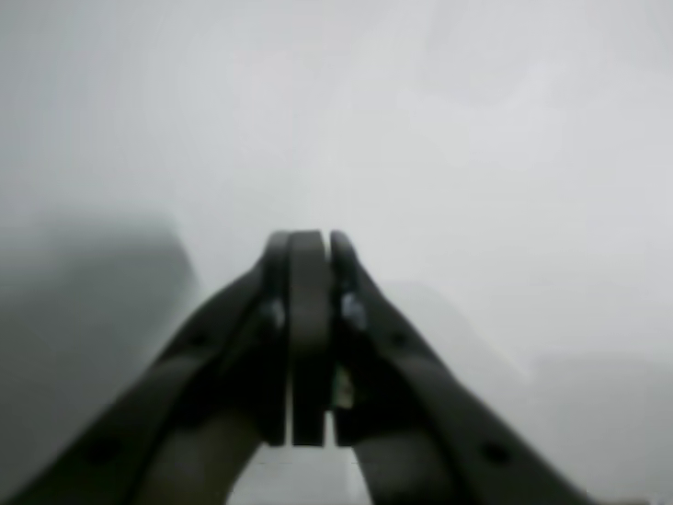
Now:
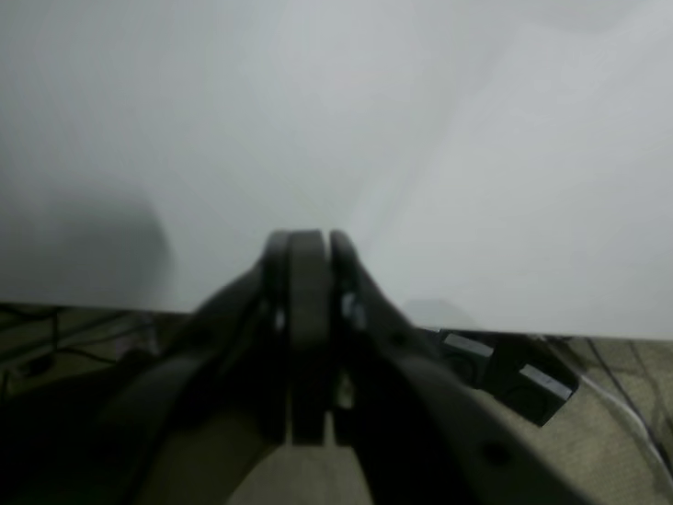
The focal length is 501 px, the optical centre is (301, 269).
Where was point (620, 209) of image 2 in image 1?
hidden
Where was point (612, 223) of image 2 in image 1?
hidden
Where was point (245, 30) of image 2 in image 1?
[32, 240]
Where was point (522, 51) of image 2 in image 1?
hidden
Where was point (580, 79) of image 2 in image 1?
hidden
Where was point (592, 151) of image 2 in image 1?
hidden
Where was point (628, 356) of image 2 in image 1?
hidden
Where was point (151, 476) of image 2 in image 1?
on the gripper
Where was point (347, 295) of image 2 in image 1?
on the gripper
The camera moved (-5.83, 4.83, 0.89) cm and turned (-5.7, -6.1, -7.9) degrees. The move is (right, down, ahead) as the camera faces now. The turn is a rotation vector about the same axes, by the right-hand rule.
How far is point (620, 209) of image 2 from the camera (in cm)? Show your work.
Match in image 1: hidden, so can't triangulate
Depth by eye ≈ 17.5 cm
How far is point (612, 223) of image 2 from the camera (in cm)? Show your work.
Match in image 1: hidden, so can't triangulate
Depth by eye ≈ 17.7 cm
